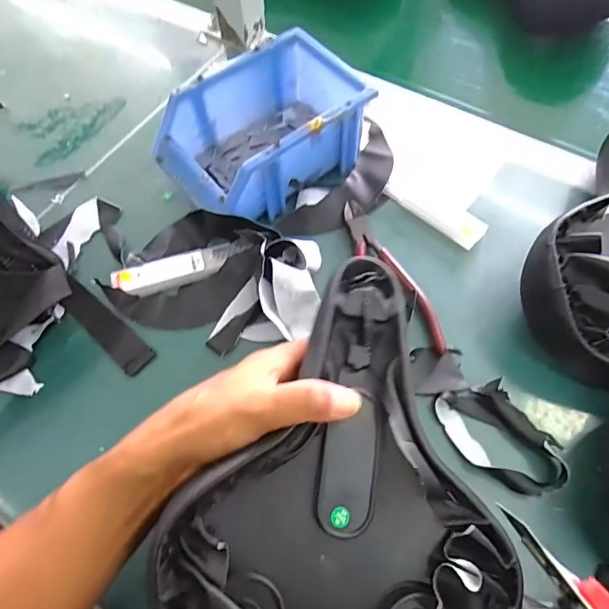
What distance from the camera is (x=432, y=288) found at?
39.1 cm

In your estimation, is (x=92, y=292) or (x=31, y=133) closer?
(x=92, y=292)

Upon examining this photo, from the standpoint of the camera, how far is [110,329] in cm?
36.6

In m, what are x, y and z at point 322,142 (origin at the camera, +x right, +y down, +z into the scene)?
(0.016, -0.144, 0.402)

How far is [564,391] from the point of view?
0.338 metres

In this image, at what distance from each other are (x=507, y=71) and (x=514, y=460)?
0.516 m

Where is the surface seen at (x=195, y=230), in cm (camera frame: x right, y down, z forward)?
(-10.0, -6.7, 41.1)

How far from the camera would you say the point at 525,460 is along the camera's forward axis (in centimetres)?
31.9

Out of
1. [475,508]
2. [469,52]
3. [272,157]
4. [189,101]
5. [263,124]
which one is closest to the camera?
[475,508]

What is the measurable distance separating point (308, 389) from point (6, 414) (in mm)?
269

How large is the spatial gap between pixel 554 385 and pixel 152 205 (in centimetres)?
38.5

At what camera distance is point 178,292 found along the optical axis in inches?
15.25

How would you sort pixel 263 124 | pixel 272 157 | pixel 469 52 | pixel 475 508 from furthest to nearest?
pixel 469 52 > pixel 263 124 > pixel 272 157 > pixel 475 508

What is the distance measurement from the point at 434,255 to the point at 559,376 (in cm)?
13.9

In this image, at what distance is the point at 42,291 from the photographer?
34.0cm

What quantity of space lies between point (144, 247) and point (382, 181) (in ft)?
0.754

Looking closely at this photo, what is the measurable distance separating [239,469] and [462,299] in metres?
0.248

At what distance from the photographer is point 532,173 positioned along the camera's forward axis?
17.41 inches

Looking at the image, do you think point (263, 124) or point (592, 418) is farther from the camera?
point (263, 124)

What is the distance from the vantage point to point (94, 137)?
0.490m

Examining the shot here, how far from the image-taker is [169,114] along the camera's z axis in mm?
406

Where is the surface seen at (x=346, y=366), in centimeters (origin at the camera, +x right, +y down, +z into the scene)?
(2.5, 3.7, 27.1)

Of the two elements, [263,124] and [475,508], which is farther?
[263,124]
